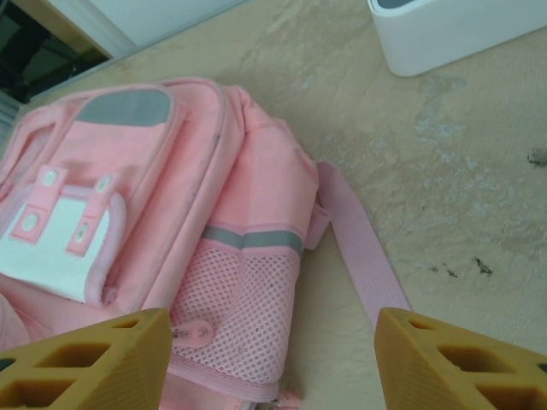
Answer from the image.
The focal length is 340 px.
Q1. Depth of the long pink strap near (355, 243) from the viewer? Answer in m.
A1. 0.226 m.

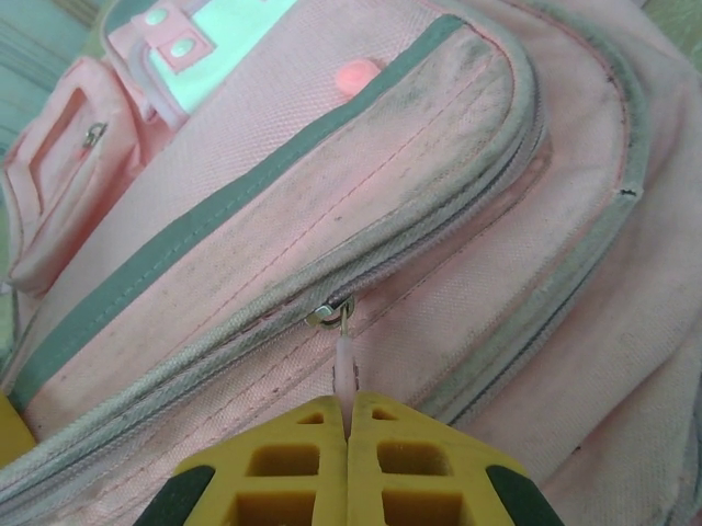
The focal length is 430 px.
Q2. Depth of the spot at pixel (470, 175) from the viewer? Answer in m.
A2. 0.122 m.

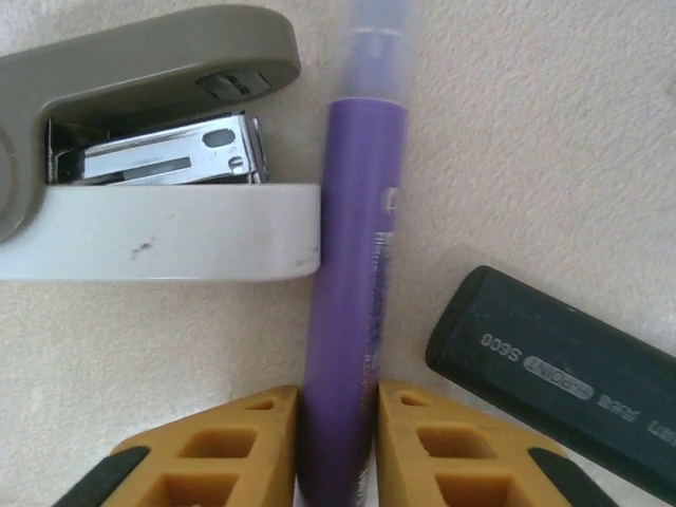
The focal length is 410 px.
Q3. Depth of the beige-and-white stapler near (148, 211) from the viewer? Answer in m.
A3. 0.061 m.

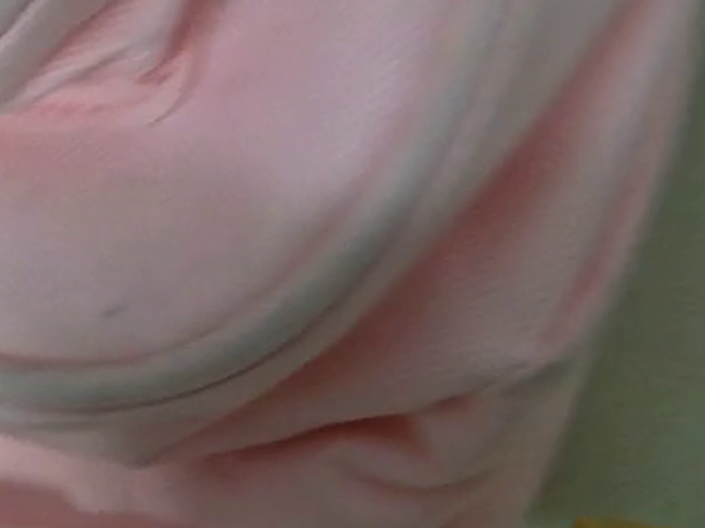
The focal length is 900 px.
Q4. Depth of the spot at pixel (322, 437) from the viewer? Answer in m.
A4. 0.110 m.

